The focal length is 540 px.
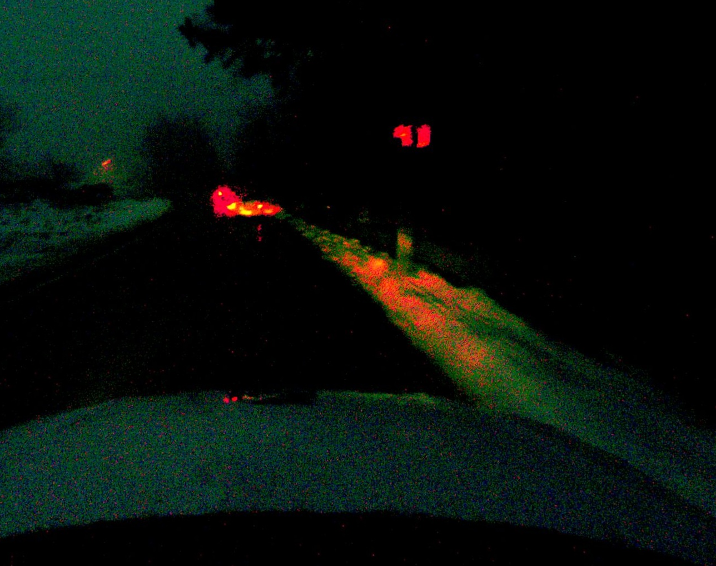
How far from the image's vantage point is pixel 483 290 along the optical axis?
291 inches

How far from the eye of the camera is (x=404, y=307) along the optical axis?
6961mm

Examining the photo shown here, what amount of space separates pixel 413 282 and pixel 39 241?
10915 mm

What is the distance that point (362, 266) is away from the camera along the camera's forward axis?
32.4 ft

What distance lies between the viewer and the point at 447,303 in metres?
7.10

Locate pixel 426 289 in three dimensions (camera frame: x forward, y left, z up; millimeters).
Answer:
(8133, -950, -32)

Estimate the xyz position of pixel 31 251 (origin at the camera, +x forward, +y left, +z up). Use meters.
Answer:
(11.32, 7.35, 0.64)

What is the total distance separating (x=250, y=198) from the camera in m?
23.0

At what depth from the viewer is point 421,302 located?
6.95m

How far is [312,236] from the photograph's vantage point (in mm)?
16396

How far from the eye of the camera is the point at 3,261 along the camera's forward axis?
9.68 m

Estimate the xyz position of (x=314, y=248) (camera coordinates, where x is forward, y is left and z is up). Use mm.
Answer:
(13628, 1092, 896)

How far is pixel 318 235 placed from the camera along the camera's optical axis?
52.0 ft
